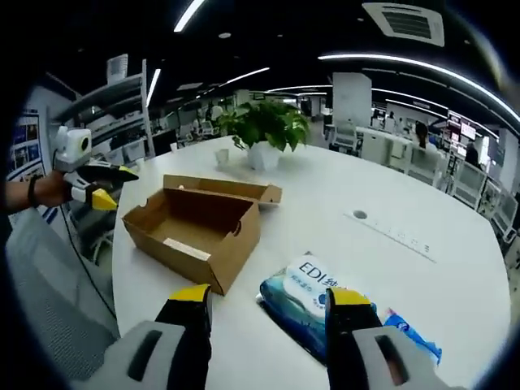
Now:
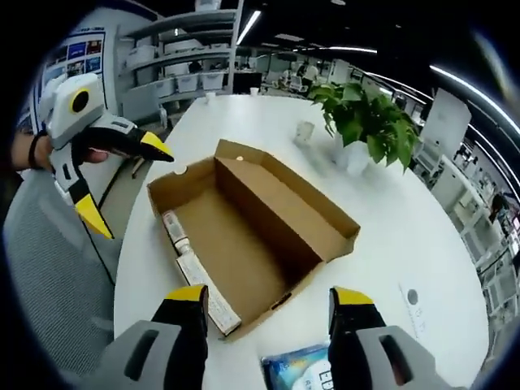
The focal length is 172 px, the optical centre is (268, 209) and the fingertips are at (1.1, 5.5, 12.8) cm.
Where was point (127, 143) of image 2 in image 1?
[110, 173]
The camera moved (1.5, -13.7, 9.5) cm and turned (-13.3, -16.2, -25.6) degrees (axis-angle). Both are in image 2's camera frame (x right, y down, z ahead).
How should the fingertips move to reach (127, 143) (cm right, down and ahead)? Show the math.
Same point in image 1: (110, 173)
Lens distortion: too large to triangulate
Depth by eye ≈ 13.9 cm
Right of the camera ≈ -16.4 cm
Down from the camera ≈ -7.7 cm
From the fingertips = (right, down, depth) − fingertips = (-16.4, -7.7, 13.9) − (1.1, 5.5, 12.8) = (-17.5, -13.2, 1.1) cm
Between the fingers? no
